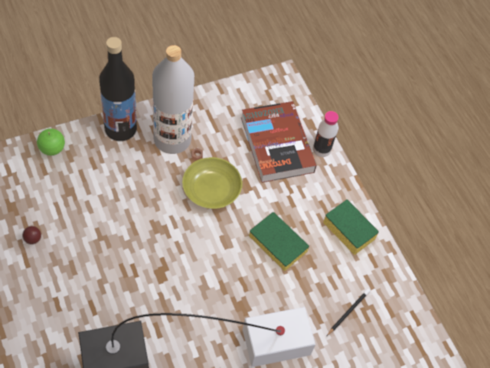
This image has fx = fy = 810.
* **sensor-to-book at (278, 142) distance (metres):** 1.88
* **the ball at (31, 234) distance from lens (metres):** 1.70
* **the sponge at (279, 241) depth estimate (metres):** 1.75
